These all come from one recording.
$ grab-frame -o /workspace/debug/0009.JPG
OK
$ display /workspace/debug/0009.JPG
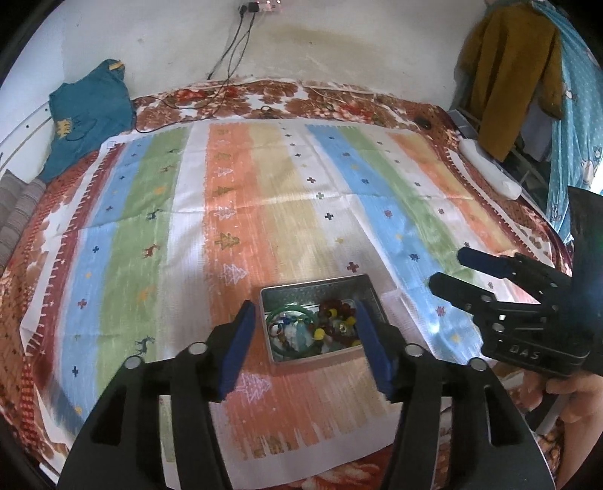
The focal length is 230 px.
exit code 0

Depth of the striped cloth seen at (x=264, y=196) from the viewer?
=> 0.448 m
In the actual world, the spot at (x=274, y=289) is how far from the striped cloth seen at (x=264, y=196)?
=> 0.244 m
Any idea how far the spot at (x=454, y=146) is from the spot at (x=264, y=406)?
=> 1.245 m
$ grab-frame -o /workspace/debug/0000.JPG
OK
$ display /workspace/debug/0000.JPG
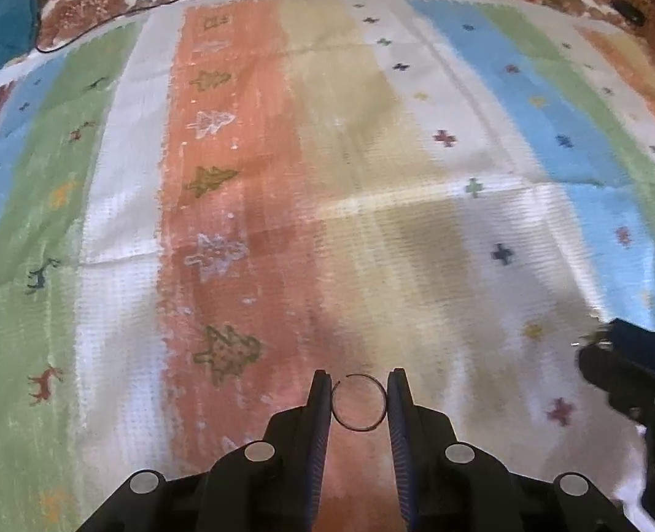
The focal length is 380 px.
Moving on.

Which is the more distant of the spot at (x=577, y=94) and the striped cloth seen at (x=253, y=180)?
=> the spot at (x=577, y=94)
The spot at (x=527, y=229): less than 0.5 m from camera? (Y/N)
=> Y
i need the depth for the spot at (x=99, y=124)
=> 0.306 m
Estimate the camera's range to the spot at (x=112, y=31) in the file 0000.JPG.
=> 0.405 m
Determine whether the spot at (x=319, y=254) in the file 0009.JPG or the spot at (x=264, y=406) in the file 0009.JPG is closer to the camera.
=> the spot at (x=264, y=406) in the file 0009.JPG
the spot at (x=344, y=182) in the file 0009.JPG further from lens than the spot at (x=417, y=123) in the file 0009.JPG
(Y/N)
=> N
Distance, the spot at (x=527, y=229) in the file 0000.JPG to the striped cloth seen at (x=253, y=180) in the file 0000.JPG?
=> 0.208 m
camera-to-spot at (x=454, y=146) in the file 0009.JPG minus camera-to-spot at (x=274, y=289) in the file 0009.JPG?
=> 0.631 m
